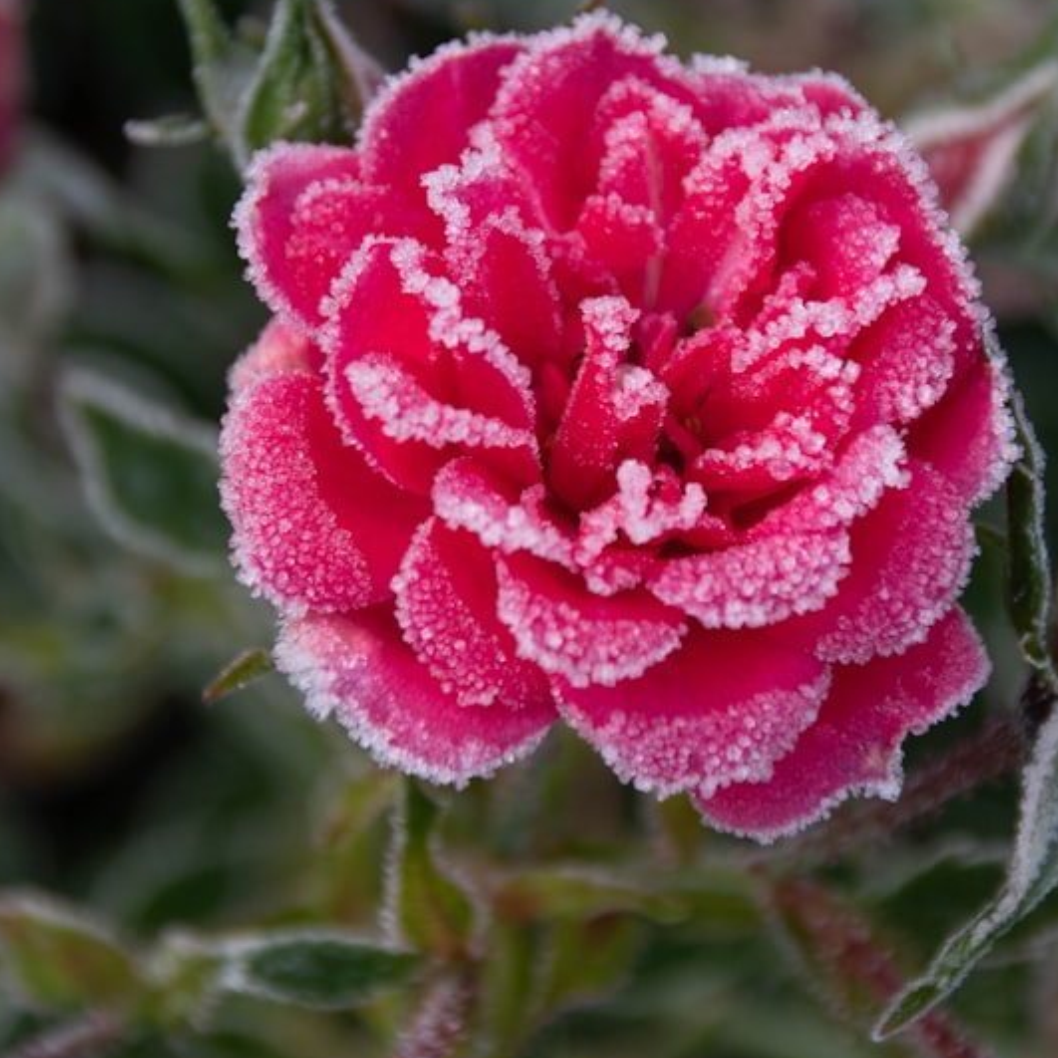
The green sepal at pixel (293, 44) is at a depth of 6.8 in.
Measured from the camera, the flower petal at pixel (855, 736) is 6.3 in away.
